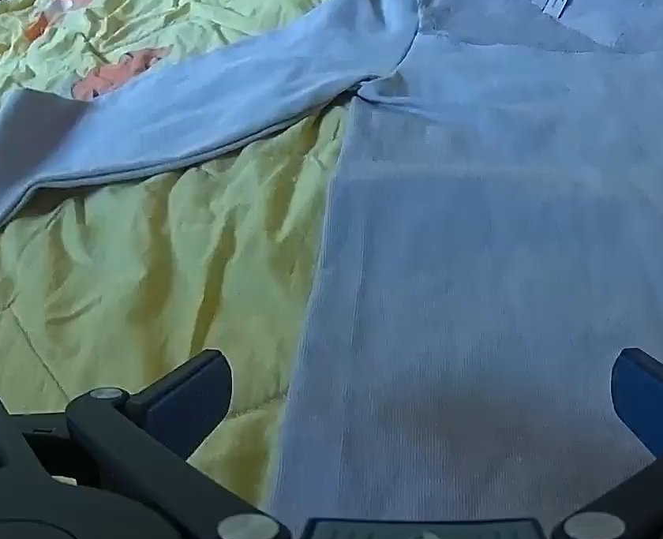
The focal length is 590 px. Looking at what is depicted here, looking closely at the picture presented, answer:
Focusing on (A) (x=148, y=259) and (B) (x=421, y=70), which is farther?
(B) (x=421, y=70)

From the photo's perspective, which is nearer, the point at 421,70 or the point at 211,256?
the point at 211,256

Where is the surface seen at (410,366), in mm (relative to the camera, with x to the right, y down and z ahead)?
(26, 33, 198)

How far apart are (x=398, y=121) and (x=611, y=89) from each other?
0.393 feet

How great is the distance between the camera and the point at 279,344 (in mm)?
216

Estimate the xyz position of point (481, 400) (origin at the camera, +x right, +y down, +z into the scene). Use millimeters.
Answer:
(47, 43, 184)

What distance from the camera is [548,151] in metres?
0.260

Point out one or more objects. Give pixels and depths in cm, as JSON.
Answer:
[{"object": "yellow quilt", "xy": [75, 321], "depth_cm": 23.8}]

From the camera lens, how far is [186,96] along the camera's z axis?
1.126 feet

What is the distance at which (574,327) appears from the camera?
195 mm

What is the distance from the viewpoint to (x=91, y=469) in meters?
0.088

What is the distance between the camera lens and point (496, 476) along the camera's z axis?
0.547 ft

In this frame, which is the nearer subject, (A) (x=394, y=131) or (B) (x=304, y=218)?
(B) (x=304, y=218)

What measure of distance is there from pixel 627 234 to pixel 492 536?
193 millimetres

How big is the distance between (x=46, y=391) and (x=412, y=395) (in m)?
0.144

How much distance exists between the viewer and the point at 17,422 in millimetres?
86

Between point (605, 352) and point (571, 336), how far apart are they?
0.013 m

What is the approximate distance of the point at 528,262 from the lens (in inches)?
8.58
